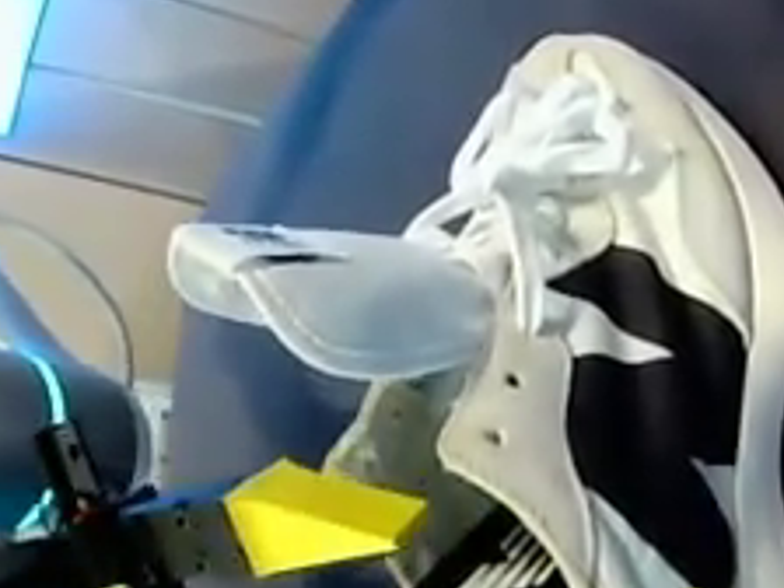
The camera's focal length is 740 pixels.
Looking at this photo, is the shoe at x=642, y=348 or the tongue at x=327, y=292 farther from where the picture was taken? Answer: shoe
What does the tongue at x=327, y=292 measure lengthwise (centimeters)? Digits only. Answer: 7.7
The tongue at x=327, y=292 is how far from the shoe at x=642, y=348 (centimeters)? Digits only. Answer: 8.0
